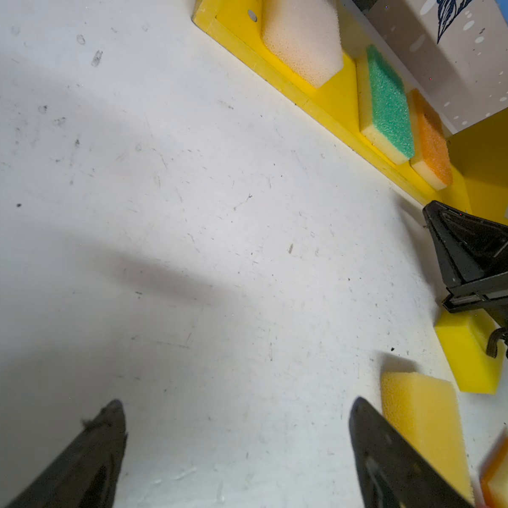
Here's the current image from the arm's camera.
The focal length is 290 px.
Prompt: From the viewpoint of someone looking back toward the camera, is the green-topped sponge seen at <383, 99> right of the white sponge seen at <301, 23>?
Response: no

Prompt: If the green-topped sponge seen at <383, 99> and the yellow sponge seen at <465, 329> exchange spots in this image, where does the green-topped sponge seen at <383, 99> sit relative to the yellow sponge seen at <465, 329>, left or right?
Response: right

Prompt: Does the orange-topped sponge seen at <431, 164> come after or before the image centre in a right-to-left scan?
Response: before

Prompt: If the gripper sweeps from the far right of the camera view to the far left, does it pass the orange-topped sponge seen at <431, 164> before or after passing its current position?
Response: before

Prompt: In top-left-origin pixel coordinates, would checking whether the y of the yellow sponge seen at <465, 329> is below the y of the white sponge seen at <301, 23> numerically return true?
Response: no

Prompt: Suppose the frame gets spun around a half turn. Would the yellow sponge seen at <465, 329> then be to the left or right of the white sponge seen at <301, 23>?
Response: left

